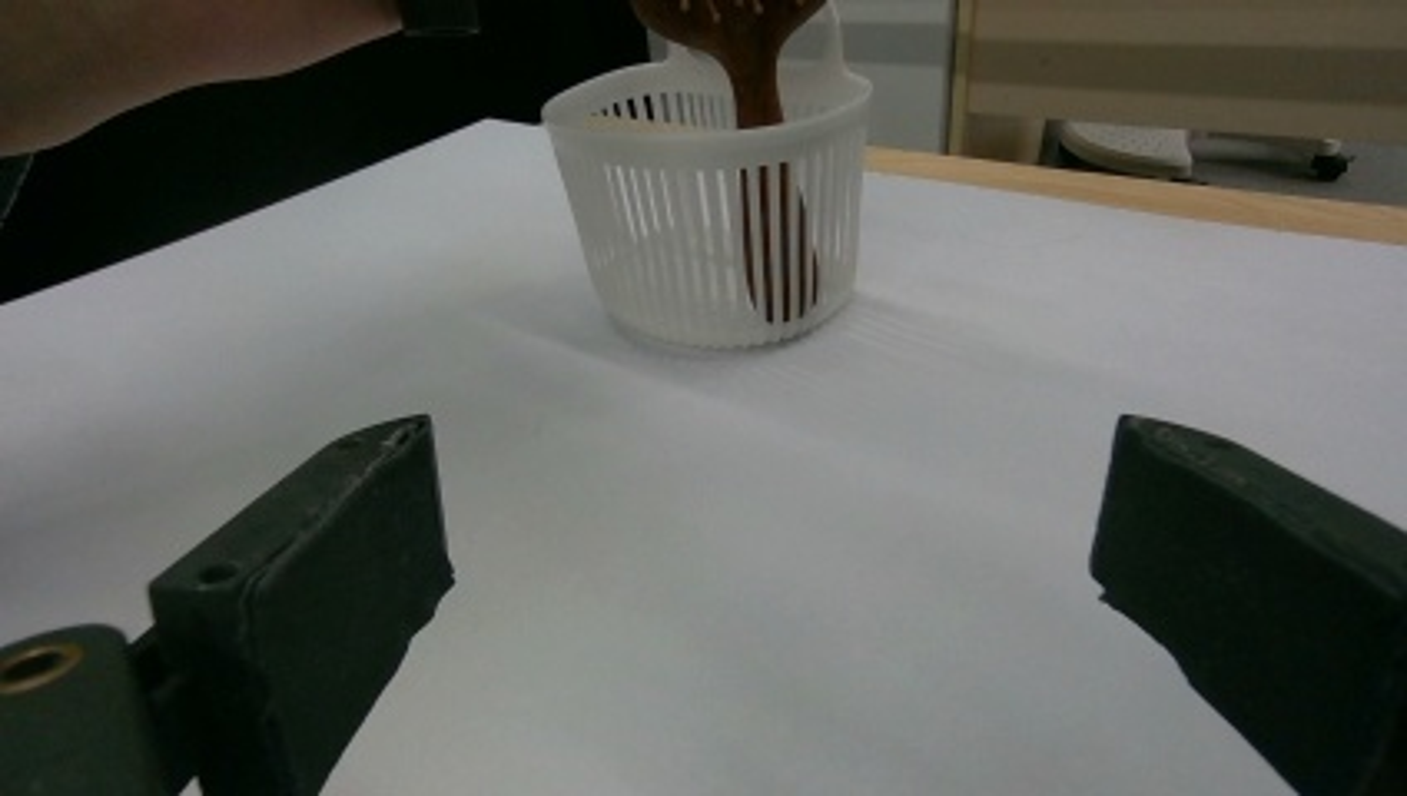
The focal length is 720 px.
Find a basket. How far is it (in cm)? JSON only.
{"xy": [715, 207], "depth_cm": 26.3}
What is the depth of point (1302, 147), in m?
1.688
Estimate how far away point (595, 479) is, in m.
0.257
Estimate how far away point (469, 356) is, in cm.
33.7
